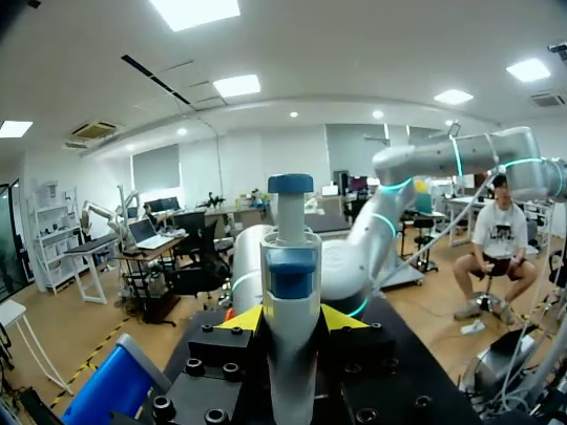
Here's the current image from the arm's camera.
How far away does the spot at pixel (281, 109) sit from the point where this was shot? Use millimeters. It's roughly 3798 millimeters from the lens.
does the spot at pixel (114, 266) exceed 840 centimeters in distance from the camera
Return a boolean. false
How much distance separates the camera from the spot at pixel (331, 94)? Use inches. 135.0 inches from the camera.
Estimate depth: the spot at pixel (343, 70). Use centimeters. Depth: 248.5 centimeters.
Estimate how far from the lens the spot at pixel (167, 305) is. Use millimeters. It's roughly 2104 millimeters from the lens.
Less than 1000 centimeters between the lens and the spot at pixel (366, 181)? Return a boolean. true
